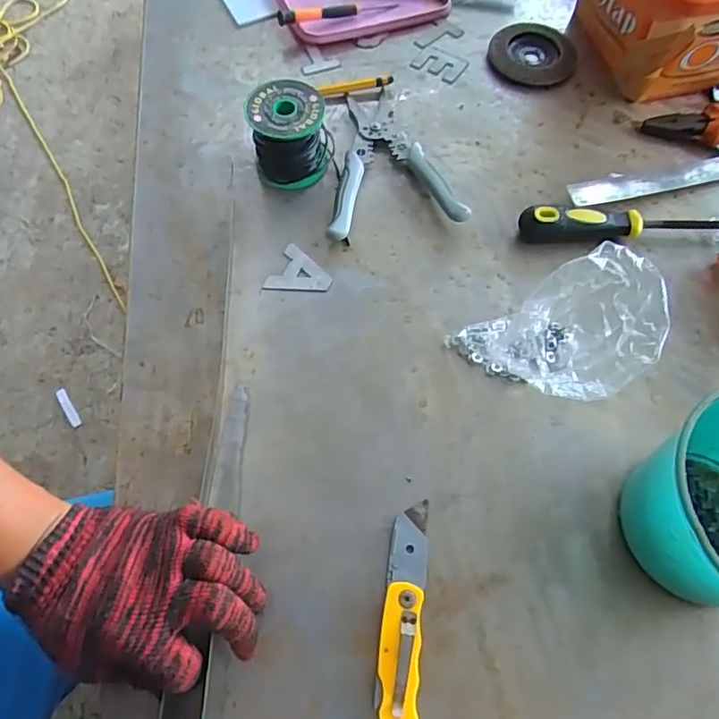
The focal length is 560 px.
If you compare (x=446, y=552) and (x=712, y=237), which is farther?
(x=712, y=237)

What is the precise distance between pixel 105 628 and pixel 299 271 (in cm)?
30.7

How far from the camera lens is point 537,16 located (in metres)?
0.659

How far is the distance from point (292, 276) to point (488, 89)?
0.313 meters

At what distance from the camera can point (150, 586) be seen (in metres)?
0.332

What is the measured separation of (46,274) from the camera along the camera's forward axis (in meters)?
1.377

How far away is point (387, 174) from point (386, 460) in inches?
11.45

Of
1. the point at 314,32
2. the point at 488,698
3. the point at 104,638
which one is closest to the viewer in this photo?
the point at 104,638

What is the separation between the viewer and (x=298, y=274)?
0.496m

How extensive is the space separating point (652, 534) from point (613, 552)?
0.051 meters

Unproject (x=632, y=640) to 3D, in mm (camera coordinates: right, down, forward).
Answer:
(183, 189, 372)

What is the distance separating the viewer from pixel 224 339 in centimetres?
46.6

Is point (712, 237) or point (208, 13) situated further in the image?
point (208, 13)

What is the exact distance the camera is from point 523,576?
0.390 m

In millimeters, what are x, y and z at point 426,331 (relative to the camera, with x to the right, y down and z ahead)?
(57, -24, 476)

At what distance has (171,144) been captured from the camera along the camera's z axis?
0.565 meters

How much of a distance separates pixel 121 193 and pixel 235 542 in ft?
4.589

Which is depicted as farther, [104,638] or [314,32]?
[314,32]

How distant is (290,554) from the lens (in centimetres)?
39.6

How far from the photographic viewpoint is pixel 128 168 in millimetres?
1514

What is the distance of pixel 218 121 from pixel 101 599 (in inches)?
18.06

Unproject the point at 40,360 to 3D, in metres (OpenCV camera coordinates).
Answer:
(-0.736, 0.003, 1.281)

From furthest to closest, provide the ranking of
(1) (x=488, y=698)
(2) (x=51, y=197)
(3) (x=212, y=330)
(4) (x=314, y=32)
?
(2) (x=51, y=197), (4) (x=314, y=32), (3) (x=212, y=330), (1) (x=488, y=698)
